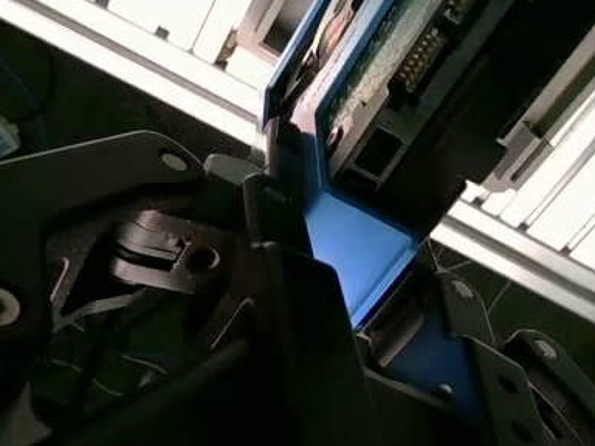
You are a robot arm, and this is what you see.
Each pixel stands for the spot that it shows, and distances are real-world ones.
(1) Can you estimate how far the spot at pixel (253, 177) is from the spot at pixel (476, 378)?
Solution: 54 millimetres.
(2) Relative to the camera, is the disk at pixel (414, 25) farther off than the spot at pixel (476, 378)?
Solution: Yes.
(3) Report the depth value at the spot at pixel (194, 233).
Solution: 107 millimetres.
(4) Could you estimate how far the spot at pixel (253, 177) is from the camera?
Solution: 118 millimetres.
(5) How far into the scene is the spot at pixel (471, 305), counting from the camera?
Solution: 123 millimetres.
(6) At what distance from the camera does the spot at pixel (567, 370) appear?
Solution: 118 millimetres.
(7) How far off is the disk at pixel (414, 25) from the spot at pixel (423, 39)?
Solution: 7 millimetres.
